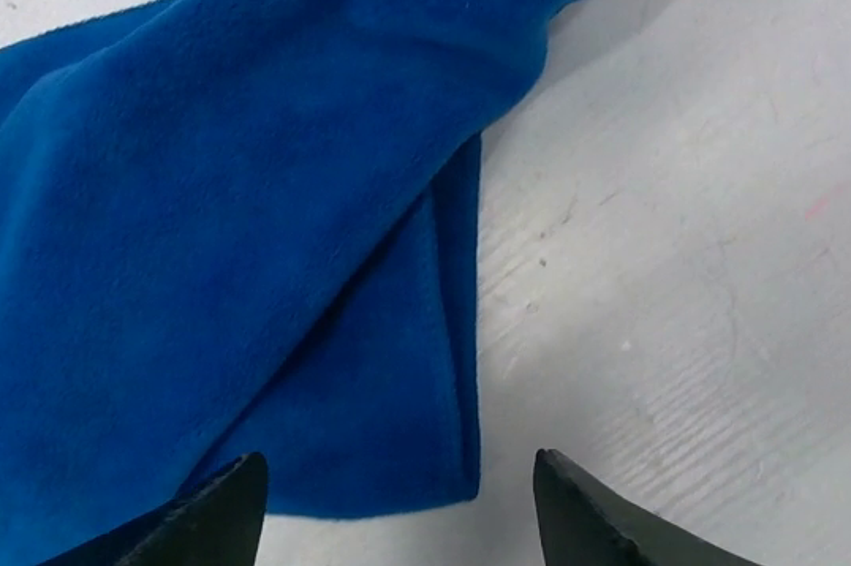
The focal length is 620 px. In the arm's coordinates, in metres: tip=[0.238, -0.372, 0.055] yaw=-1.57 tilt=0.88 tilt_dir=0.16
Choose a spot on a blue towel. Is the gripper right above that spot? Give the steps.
Blue towel: at (198, 199)
Where the gripper would land: (425, 449)
Gap right in the picture ≈ -0.058 m
Gap up in the picture ≈ 0.068 m
Picture right, in the arm's axes = (cos(yaw), sin(yaw)) = (cos(-1.57), sin(-1.57)) = (0.001, -1.000)
Picture up, in the arm's axes = (-sin(yaw), cos(yaw)) = (1.000, 0.001)
Move = gap right × picture right + gap up × picture up = -0.058 × (0.001, -1.000) + 0.068 × (1.000, 0.001) = (0.068, 0.058) m
Goal = tip + move = (0.238, -0.372) + (0.068, 0.058) = (0.306, -0.314) m
Distance to move = √(0.068² + 0.058²) = 0.089 m
Lined up (within 0.02 m)? 0.089 ≥ 0.02, so no
